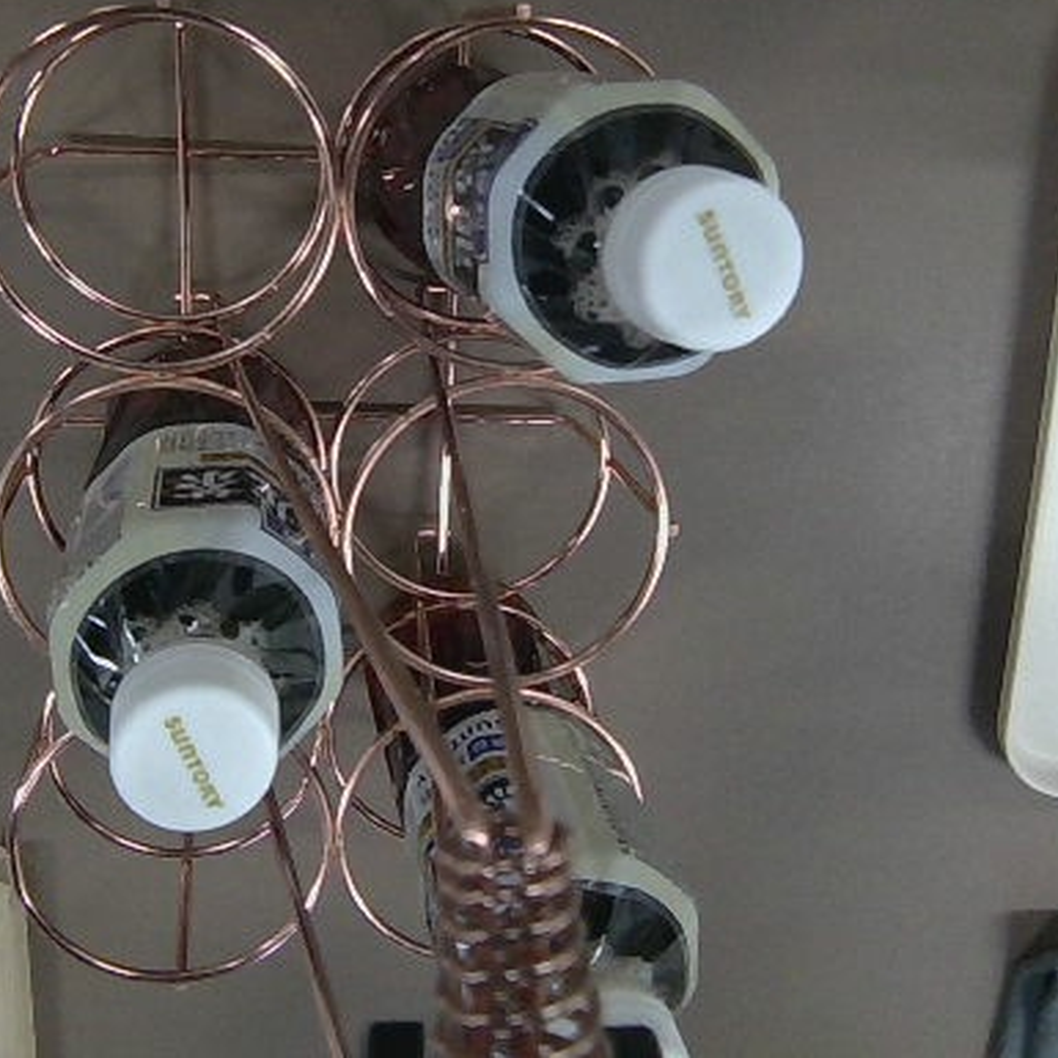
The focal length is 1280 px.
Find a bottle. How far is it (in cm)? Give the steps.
Location: (193, 605)
Opposite edges: (50, 610), (336, 610)
Apparent size = 336 - 50 = 286 px
True size ≈ 6.1 cm
Distance from the camera = focal length * true size / apparent size = 1280 * 6.1 / 286 = 27.3 cm
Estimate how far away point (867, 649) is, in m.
0.483
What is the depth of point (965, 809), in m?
0.510
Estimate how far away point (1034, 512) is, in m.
0.467
